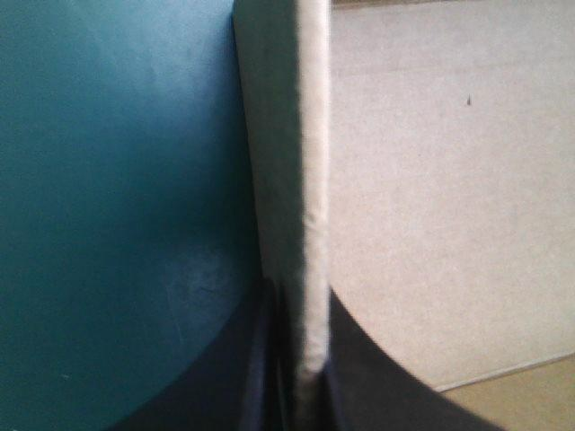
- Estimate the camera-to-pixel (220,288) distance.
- Looks like 169 millimeters.
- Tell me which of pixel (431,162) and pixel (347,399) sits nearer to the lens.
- Pixel (347,399) sits closer.
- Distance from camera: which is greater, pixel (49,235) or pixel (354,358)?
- Pixel (49,235) is the more distant one.
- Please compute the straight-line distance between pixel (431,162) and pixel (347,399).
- My estimate is 130 millimeters.
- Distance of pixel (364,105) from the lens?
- The camera is 163 millimeters from pixel (364,105).
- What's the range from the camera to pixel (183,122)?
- Depth: 152 millimeters.
